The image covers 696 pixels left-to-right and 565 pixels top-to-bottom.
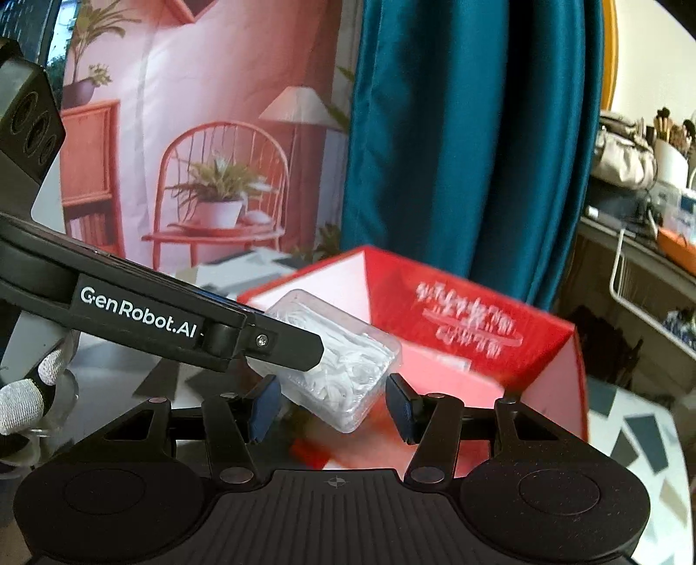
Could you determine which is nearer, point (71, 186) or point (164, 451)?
point (164, 451)

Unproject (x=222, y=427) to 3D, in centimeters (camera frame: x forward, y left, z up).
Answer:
(7.5, 2.8, -3.1)

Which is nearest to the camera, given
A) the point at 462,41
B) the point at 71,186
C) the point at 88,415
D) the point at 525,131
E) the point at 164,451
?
the point at 164,451

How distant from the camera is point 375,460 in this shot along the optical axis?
9.30 inches

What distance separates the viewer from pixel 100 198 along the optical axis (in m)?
0.748

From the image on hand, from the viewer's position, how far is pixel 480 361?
0.384 m

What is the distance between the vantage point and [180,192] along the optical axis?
0.857 meters

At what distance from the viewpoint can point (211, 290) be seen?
54.0 cm

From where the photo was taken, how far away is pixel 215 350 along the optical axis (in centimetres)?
9.0

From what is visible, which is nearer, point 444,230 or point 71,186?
point 444,230

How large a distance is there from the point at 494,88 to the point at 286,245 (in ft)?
2.751

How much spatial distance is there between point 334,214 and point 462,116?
73.3 centimetres

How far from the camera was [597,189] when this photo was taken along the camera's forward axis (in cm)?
45.6

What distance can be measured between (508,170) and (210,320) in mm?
505

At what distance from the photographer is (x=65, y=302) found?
0.212ft

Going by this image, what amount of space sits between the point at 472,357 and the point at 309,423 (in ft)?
0.775

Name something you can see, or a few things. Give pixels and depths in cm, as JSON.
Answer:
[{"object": "carton", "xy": [469, 322], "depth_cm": 38.1}]

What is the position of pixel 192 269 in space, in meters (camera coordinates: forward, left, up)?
(0.612, 0.284, 0.071)
